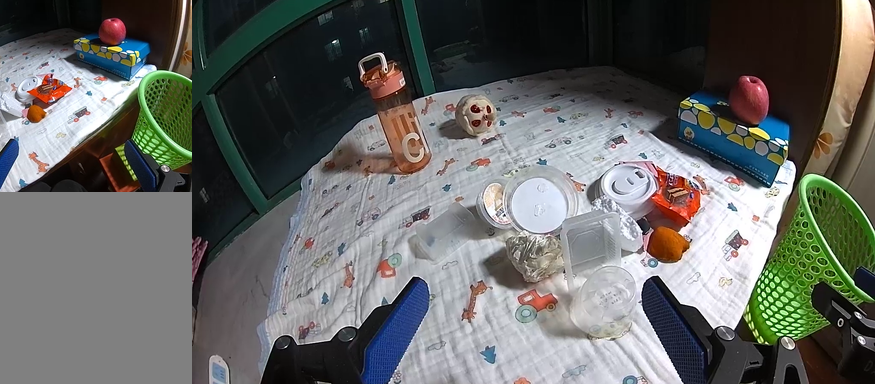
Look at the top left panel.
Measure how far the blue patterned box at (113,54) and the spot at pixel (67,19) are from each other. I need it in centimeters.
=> About 70.4 centimeters.
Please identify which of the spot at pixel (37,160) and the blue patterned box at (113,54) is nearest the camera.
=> The spot at pixel (37,160).
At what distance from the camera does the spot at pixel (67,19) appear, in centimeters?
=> About 84.3 centimeters.
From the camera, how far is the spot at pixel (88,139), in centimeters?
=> About 26.2 centimeters.
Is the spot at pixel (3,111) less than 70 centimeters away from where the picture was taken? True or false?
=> True.
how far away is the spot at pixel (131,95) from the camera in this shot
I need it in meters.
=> About 0.339 meters.
